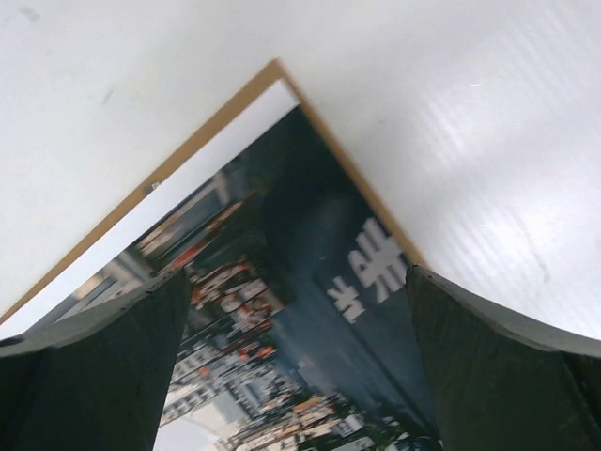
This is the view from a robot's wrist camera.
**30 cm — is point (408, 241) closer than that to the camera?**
Yes

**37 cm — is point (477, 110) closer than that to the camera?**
Yes

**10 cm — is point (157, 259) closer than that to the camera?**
No

